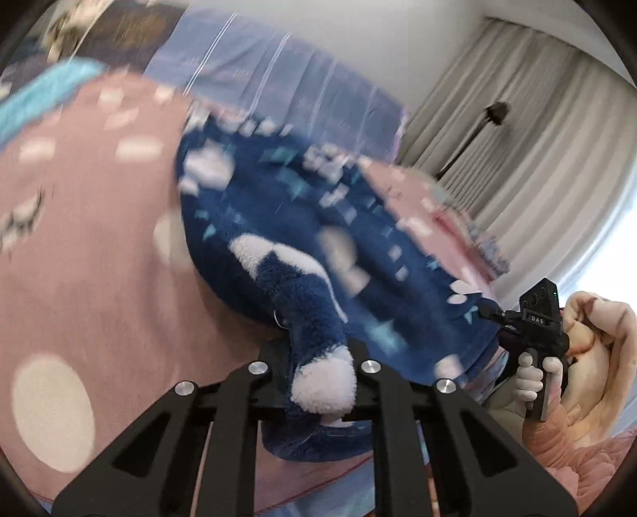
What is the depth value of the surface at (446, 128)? 137.8 cm
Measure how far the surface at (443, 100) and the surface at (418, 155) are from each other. 53.2 cm
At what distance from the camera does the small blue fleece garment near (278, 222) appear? 24.1 cm
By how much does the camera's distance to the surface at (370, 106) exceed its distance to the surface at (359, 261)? 95.6 cm
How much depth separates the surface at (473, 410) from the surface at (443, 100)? 133.7 cm
